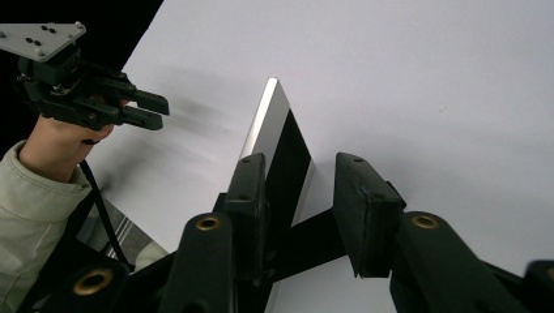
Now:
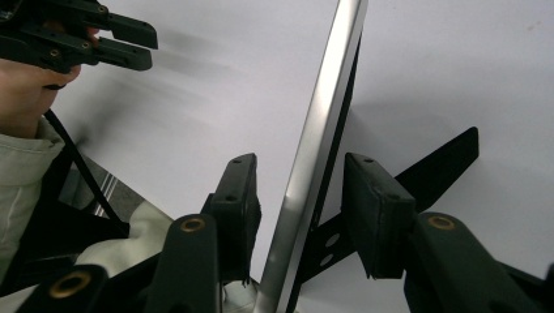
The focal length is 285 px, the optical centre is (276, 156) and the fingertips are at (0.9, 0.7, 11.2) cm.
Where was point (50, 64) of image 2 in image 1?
[87, 124]
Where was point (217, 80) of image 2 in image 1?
[218, 140]
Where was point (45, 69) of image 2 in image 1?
[84, 128]
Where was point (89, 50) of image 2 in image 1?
[117, 114]
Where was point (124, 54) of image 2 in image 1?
[141, 117]
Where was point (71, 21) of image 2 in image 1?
[109, 95]
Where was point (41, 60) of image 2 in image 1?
[82, 121]
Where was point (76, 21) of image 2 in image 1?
[113, 95]
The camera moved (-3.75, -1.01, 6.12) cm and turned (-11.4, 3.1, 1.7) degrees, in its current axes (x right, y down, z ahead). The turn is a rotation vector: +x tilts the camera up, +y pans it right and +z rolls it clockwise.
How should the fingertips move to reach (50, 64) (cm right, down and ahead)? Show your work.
In image 1: (87, 124)
Lens distortion: small
Without the rotation = (87, 124) rotated by (11.4, -3.1, -1.7) degrees = (53, 68)
Parallax in y = 68 - 64 = 4 px, too small to triangulate
Estimated depth ~ 22.7 cm
Right of the camera ~ -18.2 cm
Down from the camera ~ -7.4 cm
Offset = (right, down, depth) - fingertips = (-18.2, -7.4, 22.7) - (0.9, 0.7, 11.2) = (-19.1, -8.1, 11.5) cm
Is that point where the fingertips would close? no
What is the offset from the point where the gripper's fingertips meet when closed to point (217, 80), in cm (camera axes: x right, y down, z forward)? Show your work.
In image 1: (218, 140)
Lens distortion: small
Without the rotation = (218, 140) rotated by (11.4, -3.1, -1.7) degrees = (198, 83)
Parallax in x = 198 - 217 = -19 px
Pixels from centre = 198 - 276 = -78 px
Depth = (focal length * move right - pixels from centre * move ahead) / parallax = (285 * (-3.75) - (-78) * 6.12) / (-19) = (-1068.75 - (-477.36)) / (-19) = -591.39 / (-19) = 31.1 cm
Right of the camera = (x - centre x) * depth / focal length = (217 - 276) * 31.1 / 285 = -6.4 cm
Down from the camera = (y - centre y) * depth / focal length = (80 - 156) * 31.1 / 285 = -8.3 cm
Offset = (right, down, depth) - fingertips = (-6.4, -8.3, 31.1) - (0.9, 0.7, 11.2) = (-7.3, -9.0, 19.9) cm
Is that point where the fingertips would close? no
